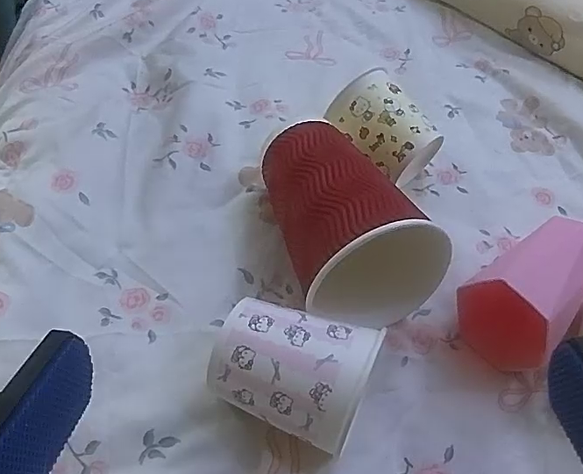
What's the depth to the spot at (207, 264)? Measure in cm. 33 cm or so.
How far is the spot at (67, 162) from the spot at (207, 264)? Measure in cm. approx 13 cm
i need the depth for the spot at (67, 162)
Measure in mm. 354 mm or so.
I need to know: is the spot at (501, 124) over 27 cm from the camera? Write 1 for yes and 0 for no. 1
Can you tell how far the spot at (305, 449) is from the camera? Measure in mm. Somewhere near 266 mm.
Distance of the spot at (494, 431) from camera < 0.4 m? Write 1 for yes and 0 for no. 1
